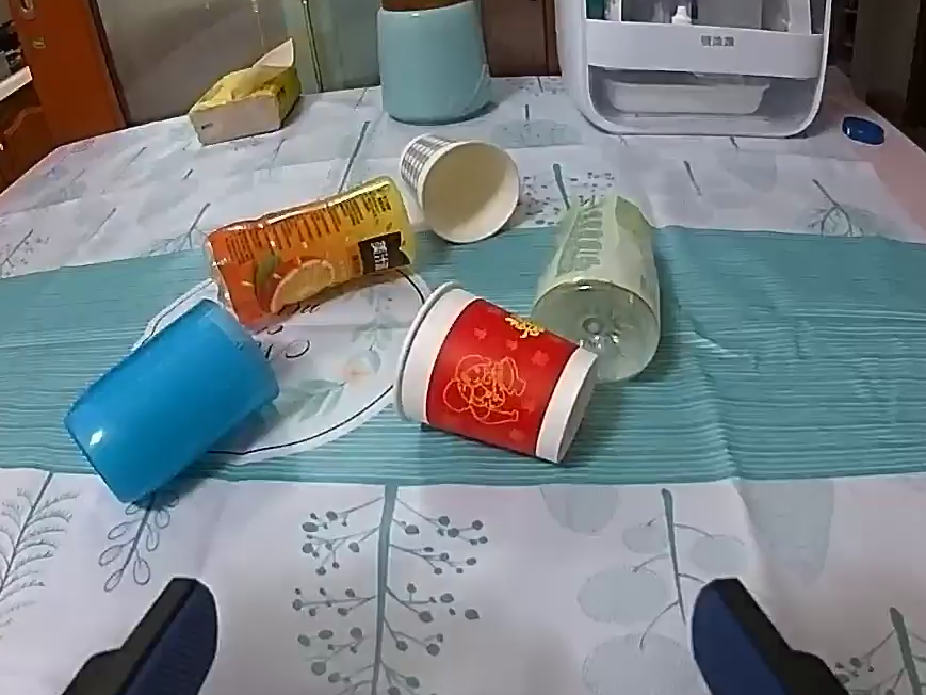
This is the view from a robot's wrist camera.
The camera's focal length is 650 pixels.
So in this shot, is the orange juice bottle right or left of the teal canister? Left.
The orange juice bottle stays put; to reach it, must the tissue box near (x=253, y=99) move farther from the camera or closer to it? Closer.
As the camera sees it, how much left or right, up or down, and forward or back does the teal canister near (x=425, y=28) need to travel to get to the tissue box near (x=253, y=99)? Left: 18.9 centimetres; down: 2.5 centimetres; forward: 8.4 centimetres.
